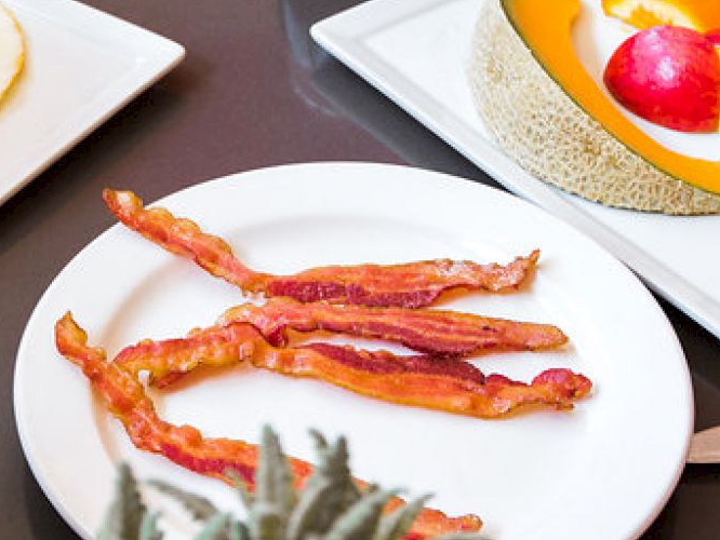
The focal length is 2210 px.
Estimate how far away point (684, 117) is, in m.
0.89
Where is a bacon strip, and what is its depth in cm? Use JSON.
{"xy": [358, 369], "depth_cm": 76.3}
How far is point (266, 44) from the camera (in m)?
0.95
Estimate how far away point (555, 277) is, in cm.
80.7
